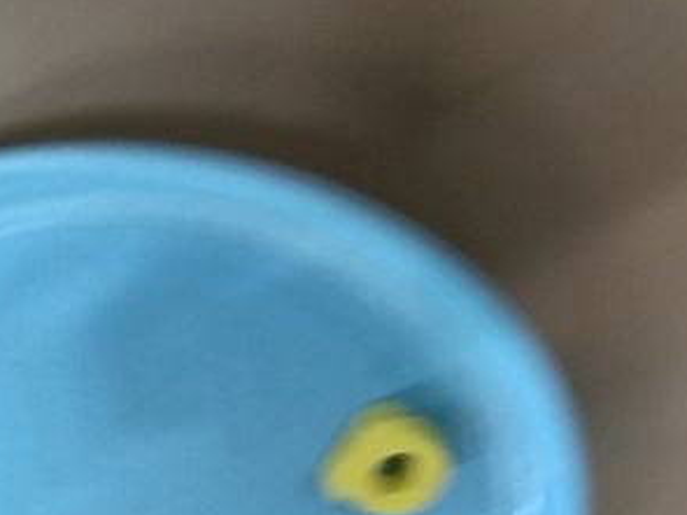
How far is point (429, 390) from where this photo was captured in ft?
0.66

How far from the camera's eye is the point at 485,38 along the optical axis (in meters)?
0.18

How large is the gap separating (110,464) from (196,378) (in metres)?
0.03

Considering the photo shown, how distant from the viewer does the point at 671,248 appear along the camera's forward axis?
200 mm

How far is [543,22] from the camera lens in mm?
177

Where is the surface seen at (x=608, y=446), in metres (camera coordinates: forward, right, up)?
(0.223, 0.068, -0.048)

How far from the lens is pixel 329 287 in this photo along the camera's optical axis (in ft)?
0.62

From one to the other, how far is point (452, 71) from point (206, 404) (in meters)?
0.09

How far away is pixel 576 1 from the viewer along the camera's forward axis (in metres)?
0.17

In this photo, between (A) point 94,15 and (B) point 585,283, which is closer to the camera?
(A) point 94,15

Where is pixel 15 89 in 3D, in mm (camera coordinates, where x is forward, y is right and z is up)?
(176, -61, 31)

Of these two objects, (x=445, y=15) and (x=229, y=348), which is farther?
(x=229, y=348)

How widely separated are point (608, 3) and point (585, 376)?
0.09 m

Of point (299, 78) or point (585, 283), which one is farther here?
point (585, 283)

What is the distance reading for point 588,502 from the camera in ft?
0.76

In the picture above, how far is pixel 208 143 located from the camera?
0.18m

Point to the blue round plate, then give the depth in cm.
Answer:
(29, 394), 19.9 cm
